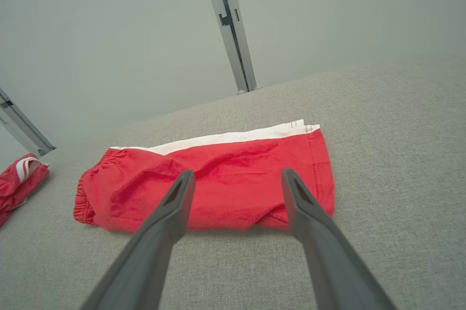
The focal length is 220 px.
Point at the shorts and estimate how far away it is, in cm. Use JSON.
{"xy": [230, 154], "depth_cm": 27.1}
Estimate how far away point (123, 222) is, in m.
0.245
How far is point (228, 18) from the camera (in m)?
0.720
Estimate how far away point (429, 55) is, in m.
0.388
